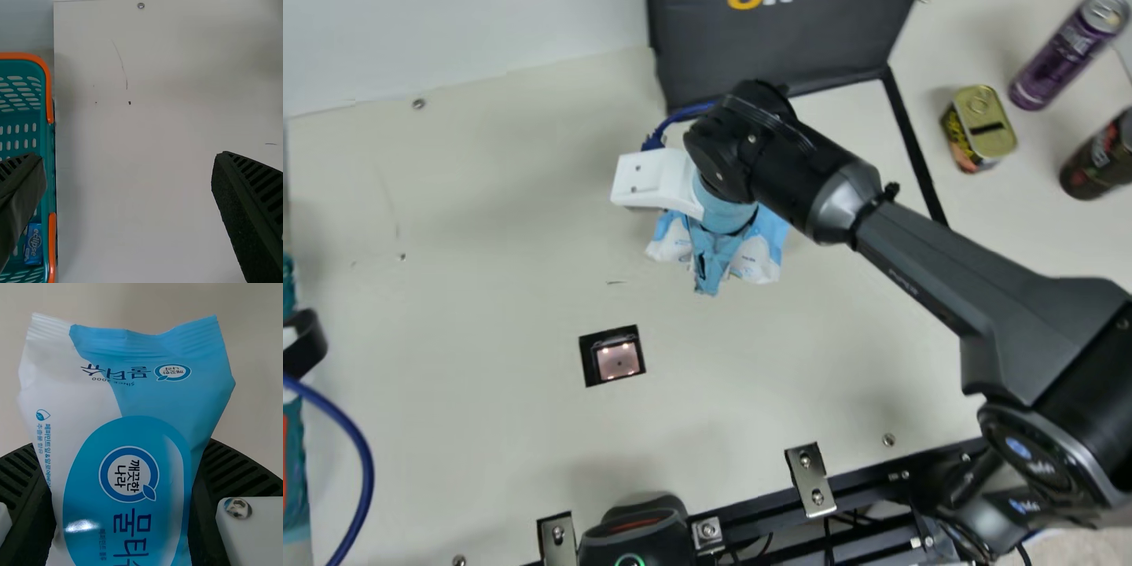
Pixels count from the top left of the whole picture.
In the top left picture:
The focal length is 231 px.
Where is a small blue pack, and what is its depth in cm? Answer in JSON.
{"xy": [33, 245], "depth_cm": 44.0}
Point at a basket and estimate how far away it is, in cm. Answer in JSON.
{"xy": [48, 141], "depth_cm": 32.4}
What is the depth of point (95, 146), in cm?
37.9
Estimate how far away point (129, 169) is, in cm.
37.1
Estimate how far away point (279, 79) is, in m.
0.429
